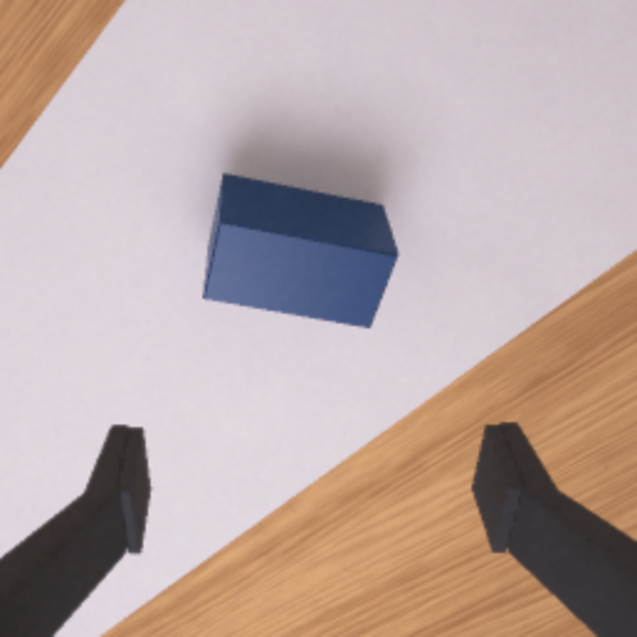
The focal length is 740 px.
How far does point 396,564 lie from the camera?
0.437m

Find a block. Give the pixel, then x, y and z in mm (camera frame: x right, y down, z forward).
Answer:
[299, 253], at (-8, -23, 263)

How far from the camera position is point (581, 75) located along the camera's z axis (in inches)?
10.94

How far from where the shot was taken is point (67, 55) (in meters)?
0.257

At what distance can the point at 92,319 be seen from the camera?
12.66 inches

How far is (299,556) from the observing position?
0.428 meters
